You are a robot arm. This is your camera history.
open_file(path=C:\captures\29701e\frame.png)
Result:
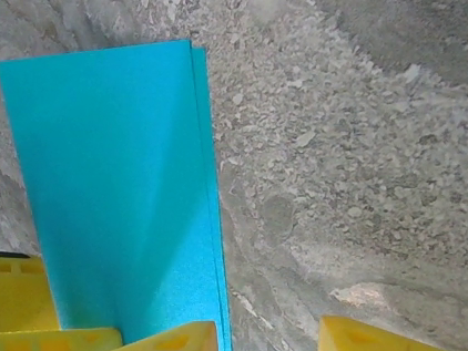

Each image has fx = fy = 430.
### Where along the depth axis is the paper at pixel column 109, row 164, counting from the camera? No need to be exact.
153 millimetres.

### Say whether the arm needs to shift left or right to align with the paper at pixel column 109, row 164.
Left.

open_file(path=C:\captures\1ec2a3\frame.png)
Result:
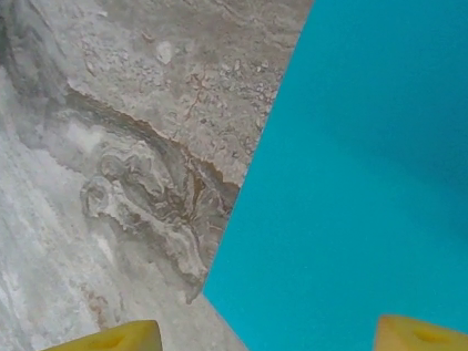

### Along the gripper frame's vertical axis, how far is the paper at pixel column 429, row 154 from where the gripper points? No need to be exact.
Up by 25 millimetres.

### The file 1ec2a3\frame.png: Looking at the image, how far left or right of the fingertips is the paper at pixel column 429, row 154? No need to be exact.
Right by 46 millimetres.

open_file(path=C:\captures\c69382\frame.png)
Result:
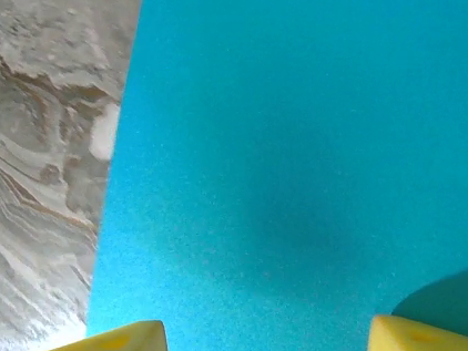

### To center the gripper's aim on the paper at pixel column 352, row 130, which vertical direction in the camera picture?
Up.

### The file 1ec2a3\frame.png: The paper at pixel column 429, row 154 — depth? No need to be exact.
123 millimetres.

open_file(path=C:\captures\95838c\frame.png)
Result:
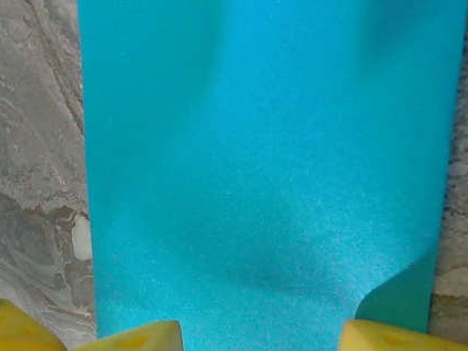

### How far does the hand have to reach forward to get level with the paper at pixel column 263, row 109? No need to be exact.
17 millimetres.

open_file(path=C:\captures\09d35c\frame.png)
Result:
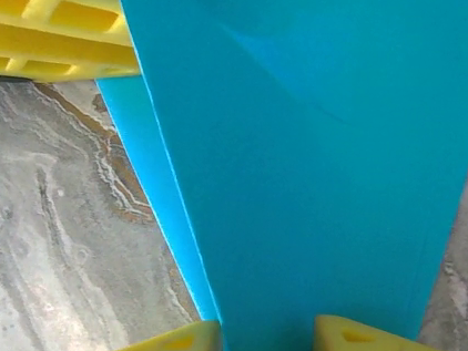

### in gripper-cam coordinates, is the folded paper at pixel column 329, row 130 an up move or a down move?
Up.

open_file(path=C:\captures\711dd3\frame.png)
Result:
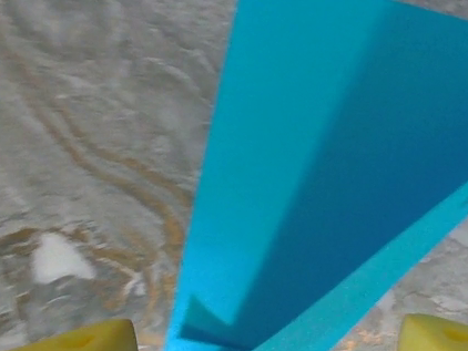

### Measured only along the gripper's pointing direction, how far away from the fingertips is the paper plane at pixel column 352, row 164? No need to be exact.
43 millimetres.

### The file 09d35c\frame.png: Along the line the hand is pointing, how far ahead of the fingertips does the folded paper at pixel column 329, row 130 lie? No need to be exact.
15 millimetres.

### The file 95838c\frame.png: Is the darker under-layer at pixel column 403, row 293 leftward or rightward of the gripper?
Right.

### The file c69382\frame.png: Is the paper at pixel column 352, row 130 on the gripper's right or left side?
Right.

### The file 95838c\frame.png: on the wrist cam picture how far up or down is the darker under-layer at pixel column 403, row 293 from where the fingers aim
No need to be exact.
Up by 17 millimetres.

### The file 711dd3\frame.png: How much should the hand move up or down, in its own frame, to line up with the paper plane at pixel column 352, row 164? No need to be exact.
Up by 22 millimetres.

